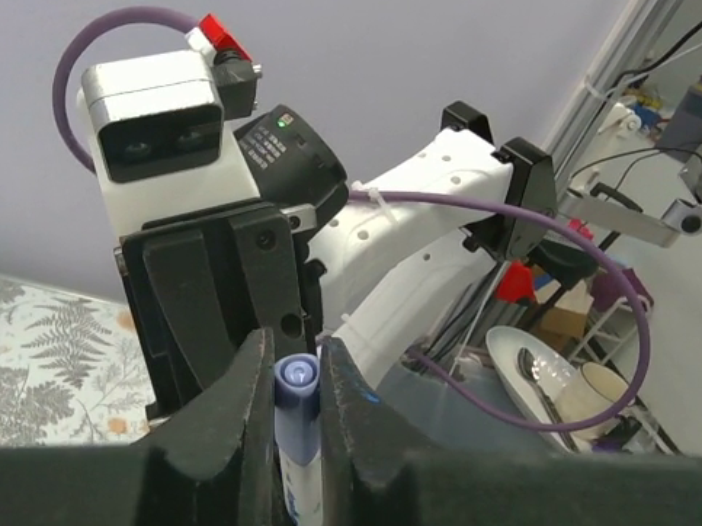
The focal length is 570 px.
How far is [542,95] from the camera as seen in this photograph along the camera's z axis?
714 millimetres

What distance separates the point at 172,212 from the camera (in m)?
0.211

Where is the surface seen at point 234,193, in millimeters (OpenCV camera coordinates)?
(-46, -27, 221)

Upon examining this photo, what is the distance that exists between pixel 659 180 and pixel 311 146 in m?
2.775

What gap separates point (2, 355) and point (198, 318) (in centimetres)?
52.0

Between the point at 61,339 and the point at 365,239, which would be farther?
the point at 61,339

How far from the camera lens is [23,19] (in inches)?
22.96

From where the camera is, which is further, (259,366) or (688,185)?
(688,185)

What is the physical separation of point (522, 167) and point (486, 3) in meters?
0.309

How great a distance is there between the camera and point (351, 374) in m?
0.110

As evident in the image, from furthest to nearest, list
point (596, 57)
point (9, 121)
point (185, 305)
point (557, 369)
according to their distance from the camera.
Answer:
point (557, 369), point (596, 57), point (9, 121), point (185, 305)

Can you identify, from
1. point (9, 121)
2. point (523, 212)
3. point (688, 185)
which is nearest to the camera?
point (523, 212)

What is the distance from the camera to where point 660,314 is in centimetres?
261.9

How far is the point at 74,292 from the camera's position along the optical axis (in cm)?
71.7

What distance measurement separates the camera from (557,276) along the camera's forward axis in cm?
198.2

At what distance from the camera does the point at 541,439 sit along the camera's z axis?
85.1 cm

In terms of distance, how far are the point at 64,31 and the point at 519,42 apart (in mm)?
509

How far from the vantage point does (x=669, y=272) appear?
2632 mm

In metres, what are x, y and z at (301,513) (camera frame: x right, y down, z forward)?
(-0.015, 0.075, 0.167)

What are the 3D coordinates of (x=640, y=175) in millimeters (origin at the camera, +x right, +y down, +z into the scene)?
(1312, -399, 2707)

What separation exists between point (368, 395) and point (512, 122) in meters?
0.689

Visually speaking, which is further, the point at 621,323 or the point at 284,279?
the point at 621,323

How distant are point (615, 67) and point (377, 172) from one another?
293 mm
